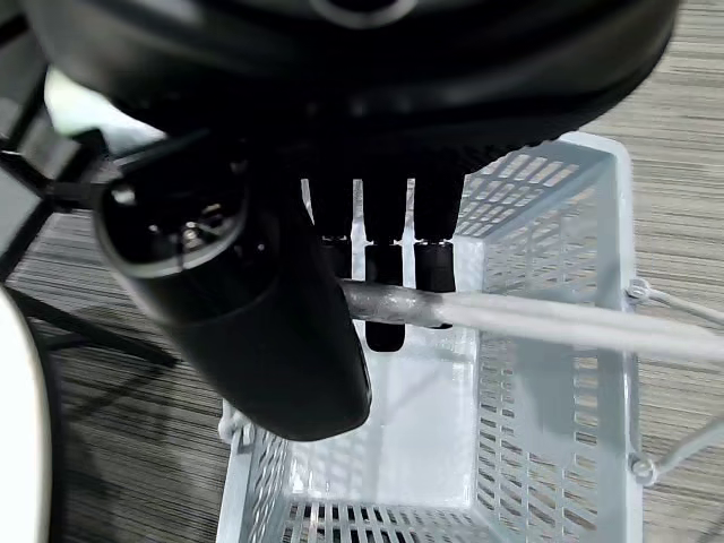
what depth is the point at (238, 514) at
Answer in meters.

Approximately 0.201 meters.

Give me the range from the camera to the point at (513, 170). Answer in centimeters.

I'd estimate 29.4 centimeters.

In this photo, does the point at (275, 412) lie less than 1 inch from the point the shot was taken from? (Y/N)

N.

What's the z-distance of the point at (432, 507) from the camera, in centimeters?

Estimated at 33.7 centimeters.

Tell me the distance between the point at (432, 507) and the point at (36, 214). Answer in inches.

approx 42.9 inches

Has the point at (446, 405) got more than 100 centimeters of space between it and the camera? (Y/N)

N.

